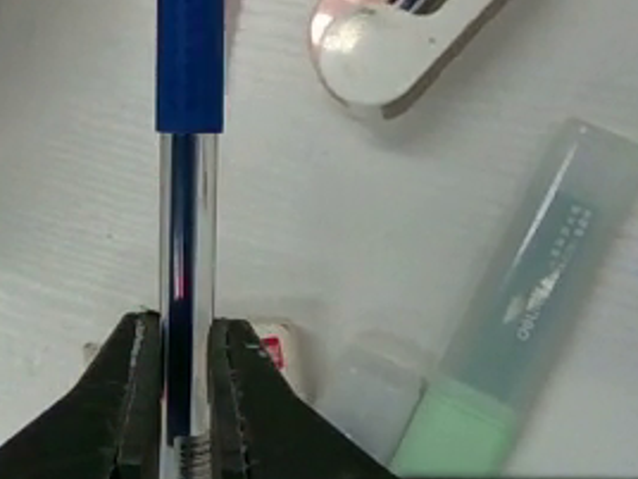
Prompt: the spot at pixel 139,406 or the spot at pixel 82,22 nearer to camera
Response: the spot at pixel 139,406

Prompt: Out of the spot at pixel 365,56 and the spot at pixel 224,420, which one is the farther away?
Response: the spot at pixel 365,56

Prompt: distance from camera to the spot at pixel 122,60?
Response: 26.0cm

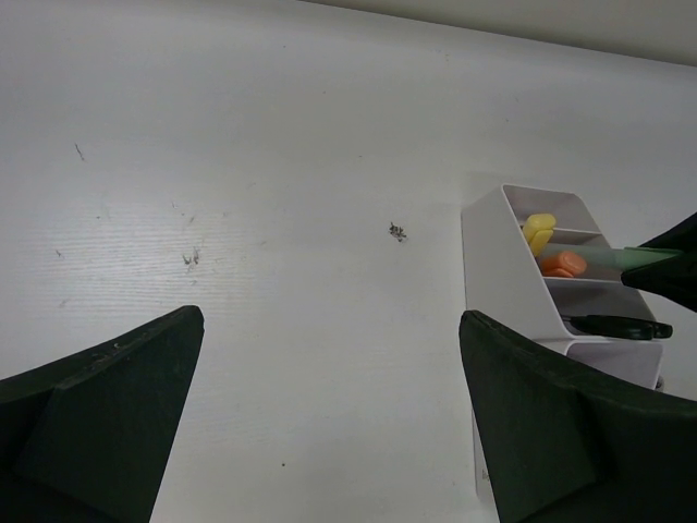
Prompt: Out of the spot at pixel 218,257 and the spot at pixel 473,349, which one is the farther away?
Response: the spot at pixel 218,257

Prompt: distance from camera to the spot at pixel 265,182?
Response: 40.3cm

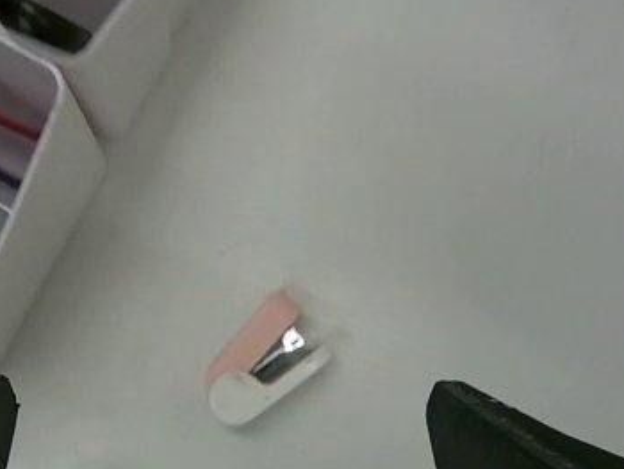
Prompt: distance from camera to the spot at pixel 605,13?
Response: 39.9cm

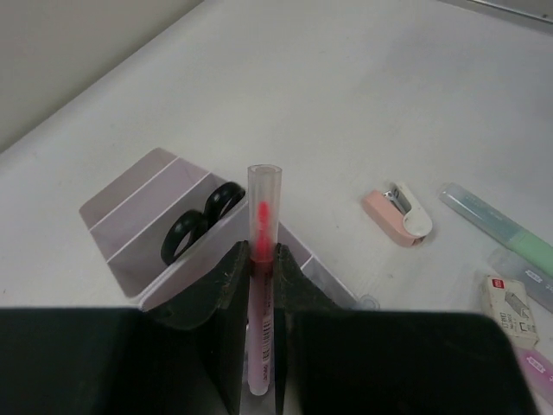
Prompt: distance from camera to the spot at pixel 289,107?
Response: 41.9cm

